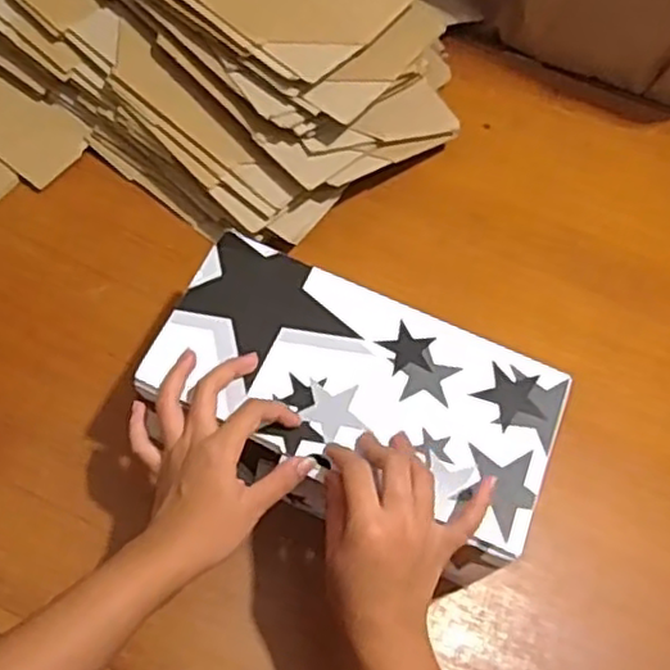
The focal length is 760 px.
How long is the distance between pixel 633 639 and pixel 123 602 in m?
0.379

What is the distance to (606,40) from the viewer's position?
2.629 ft

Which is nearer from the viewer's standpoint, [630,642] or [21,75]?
[630,642]

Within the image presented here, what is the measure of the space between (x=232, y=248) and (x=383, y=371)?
148 mm

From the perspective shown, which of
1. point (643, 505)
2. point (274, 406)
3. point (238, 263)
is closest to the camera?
point (274, 406)

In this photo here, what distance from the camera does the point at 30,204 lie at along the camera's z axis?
2.252ft

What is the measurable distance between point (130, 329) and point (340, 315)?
0.197 meters

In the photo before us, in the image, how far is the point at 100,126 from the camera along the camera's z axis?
0.717 metres

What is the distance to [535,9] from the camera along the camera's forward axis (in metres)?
0.799

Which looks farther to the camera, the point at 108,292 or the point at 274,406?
the point at 108,292

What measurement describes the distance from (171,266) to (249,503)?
0.912 feet

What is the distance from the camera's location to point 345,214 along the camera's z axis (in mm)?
713

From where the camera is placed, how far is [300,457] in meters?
0.506

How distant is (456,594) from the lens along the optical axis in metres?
0.584

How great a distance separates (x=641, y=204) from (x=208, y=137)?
0.428 m

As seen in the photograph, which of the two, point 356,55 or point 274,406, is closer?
point 274,406

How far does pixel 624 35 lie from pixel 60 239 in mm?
586

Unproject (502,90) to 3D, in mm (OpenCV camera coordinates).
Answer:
(176, -263, 839)

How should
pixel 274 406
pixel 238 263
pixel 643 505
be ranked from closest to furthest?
pixel 274 406 < pixel 238 263 < pixel 643 505

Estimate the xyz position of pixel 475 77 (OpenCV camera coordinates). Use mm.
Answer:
(148, -278, 839)

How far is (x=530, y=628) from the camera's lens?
0.583 metres

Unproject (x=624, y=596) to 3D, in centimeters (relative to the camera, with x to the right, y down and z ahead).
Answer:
(21.3, 19.5, 59.9)

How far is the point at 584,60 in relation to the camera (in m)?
0.838
